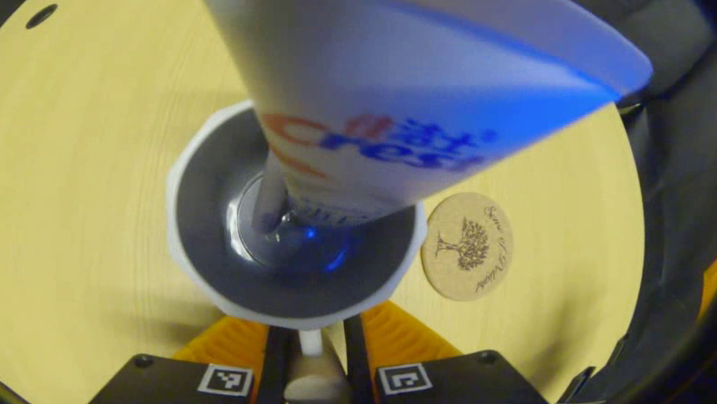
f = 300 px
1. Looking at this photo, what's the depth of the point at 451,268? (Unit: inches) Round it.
9 inches
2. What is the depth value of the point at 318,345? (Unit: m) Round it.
0.11 metres
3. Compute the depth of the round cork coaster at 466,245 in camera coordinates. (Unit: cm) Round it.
24 centimetres
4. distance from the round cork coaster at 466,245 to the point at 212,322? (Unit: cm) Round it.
21 centimetres
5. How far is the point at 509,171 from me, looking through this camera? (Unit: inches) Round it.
11 inches
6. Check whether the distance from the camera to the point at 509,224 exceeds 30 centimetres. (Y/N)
N
